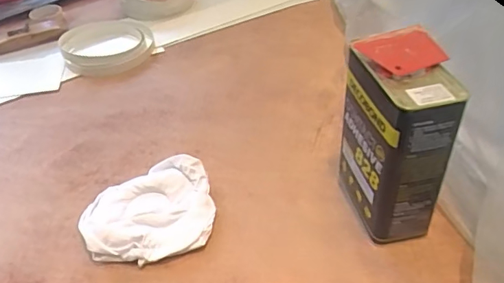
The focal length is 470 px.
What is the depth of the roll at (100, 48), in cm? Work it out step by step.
Endpoints: (61, 54), (154, 38)
Physical span ≈ 22.7 cm
Span in the image = √((154 − 61)² + (54 − 38)²) = 94 px
Depth = focal length × physical span / span in the image = 470 × 22.7 / 94 = 113.5 cm
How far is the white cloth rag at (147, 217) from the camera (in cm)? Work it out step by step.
Endpoints: (82, 238), (210, 185)
Physical span ≈ 21.2 cm
Span in the image = √((210 − 82)² + (238 − 185)²) = 139 px
Depth = focal length × physical span / span in the image = 470 × 21.2 / 139 = 71.7 cm
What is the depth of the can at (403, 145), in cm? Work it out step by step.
Endpoints: (380, 67), (380, 243)
Physical span ≈ 24.2 cm
Span in the image = 243 − 67 = 176 px
Depth = focal length × physical span / span in the image = 470 × 24.2 / 176 = 64.6 cm
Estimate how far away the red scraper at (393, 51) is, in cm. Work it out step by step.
Endpoints: (351, 44), (448, 58)
Physical span ≈ 12.4 cm
Span in the image = √((448 − 351)² + (58 − 44)²) = 98 px
Depth = focal length × physical span / span in the image = 470 × 12.4 / 98 = 59.5 cm
